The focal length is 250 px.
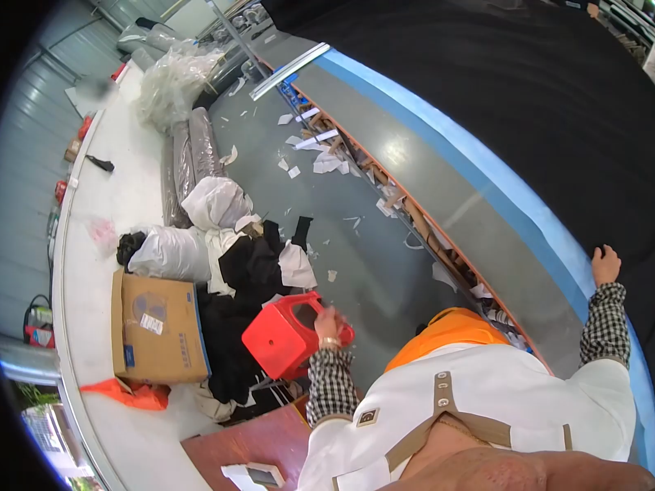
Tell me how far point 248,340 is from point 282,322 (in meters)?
0.228

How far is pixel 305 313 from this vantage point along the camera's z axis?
135.0 centimetres

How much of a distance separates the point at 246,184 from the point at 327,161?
0.748 meters

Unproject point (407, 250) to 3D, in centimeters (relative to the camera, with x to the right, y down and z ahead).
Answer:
(43.6, 2.8, 132.9)

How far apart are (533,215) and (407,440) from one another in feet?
1.911

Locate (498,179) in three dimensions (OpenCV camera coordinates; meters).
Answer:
(0.432, -0.171, 0.520)

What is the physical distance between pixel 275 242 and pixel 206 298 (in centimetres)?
58.4

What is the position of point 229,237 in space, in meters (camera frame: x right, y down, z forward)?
(-0.664, -0.050, 1.611)

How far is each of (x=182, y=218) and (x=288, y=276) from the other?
1.222 meters

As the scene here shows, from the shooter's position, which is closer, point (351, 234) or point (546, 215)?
point (546, 215)

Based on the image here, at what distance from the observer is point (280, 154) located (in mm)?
1864

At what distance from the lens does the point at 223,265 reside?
1.620 m

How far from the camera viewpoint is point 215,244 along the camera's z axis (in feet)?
5.296

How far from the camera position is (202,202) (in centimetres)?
159.3

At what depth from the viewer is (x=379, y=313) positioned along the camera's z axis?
1.326 meters

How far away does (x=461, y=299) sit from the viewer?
3.899 feet

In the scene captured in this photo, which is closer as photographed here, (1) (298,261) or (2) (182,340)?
(2) (182,340)

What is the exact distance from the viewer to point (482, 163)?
0.542 m

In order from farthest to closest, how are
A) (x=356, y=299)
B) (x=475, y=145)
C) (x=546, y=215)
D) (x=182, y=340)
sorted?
(x=356, y=299)
(x=182, y=340)
(x=475, y=145)
(x=546, y=215)

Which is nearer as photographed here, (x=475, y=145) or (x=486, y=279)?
(x=486, y=279)

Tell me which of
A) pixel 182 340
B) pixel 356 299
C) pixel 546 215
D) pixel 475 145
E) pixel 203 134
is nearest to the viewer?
pixel 546 215

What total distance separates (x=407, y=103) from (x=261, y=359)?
1.176 m

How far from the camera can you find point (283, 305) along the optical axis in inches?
45.41
